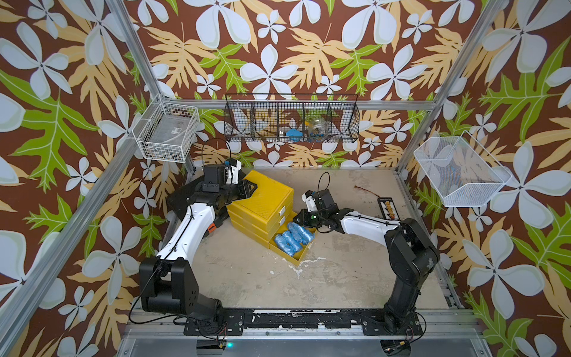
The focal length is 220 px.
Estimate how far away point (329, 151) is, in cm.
118.4
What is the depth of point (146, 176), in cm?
87.1
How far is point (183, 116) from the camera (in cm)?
96.2
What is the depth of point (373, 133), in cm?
110.2
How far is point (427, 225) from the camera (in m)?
1.059
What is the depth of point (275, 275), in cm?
86.7
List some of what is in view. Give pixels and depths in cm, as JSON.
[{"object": "red black wire", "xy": [355, 186], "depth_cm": 115.4}, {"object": "black plastic tool case", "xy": [221, 203], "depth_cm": 64.1}, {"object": "white wire basket", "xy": [164, 130], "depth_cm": 87.1}, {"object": "white mesh basket", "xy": [445, 160], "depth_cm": 91.3}, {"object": "black wire basket", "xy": [265, 117], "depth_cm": 98.2}, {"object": "black base rail", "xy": [331, 322], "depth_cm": 76.7}]
